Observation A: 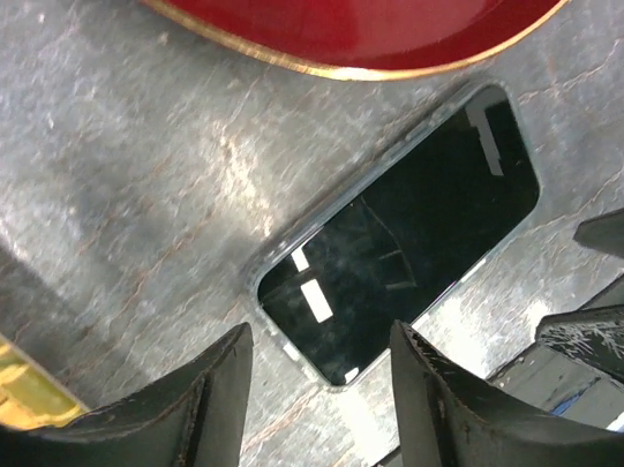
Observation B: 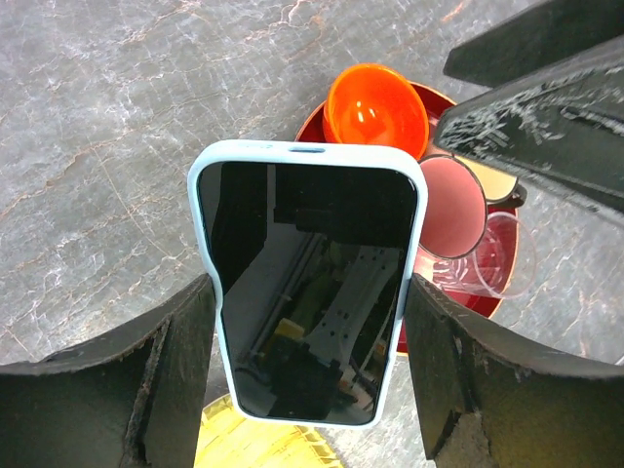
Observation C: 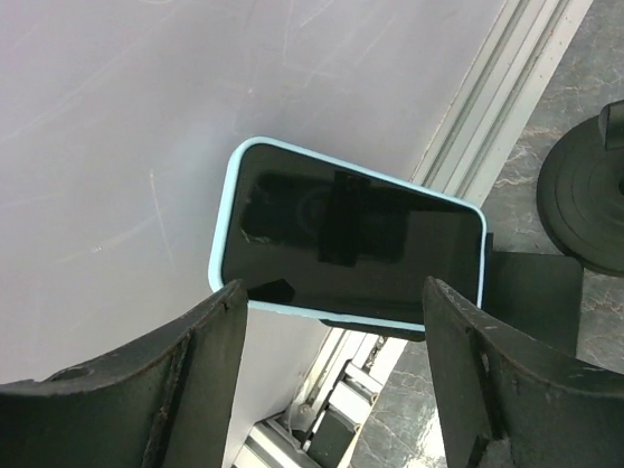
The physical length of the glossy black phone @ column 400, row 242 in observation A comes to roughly 14.4 centimeters.
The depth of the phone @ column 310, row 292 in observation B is 14.0 centimeters.
